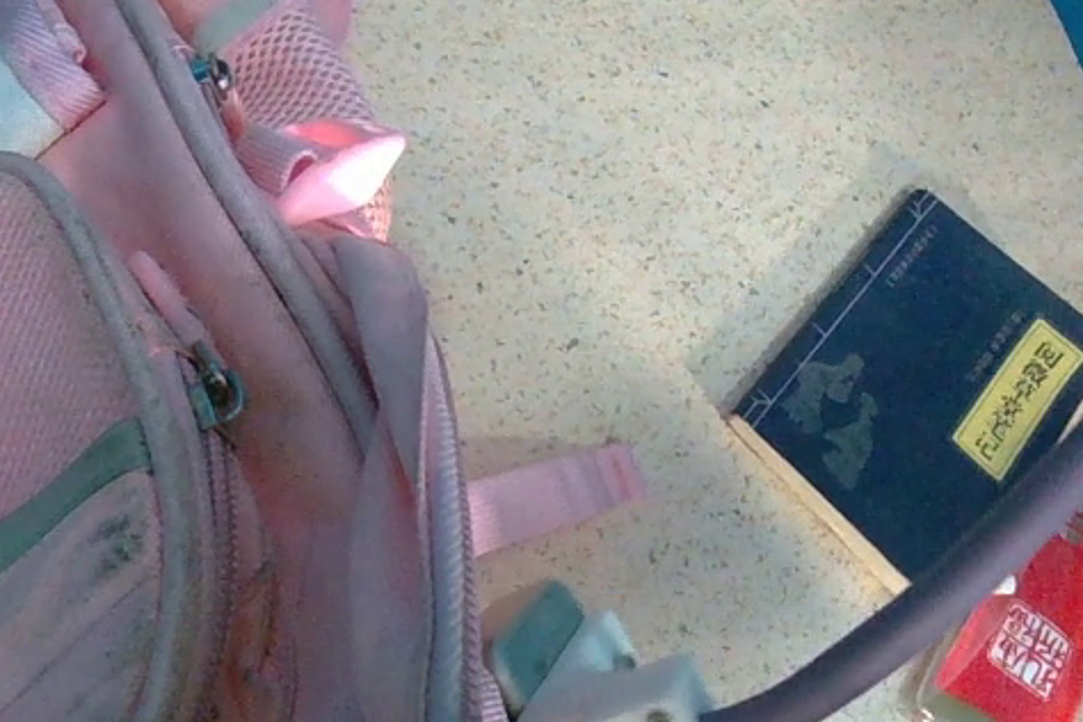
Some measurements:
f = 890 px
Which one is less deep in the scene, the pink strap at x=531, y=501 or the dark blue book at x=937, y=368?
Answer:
the pink strap
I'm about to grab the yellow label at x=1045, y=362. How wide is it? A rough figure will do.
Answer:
approx. 0.03 meters
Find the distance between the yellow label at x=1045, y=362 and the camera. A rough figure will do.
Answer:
approx. 0.44 meters
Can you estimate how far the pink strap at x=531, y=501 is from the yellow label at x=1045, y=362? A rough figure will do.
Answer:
approx. 0.29 meters
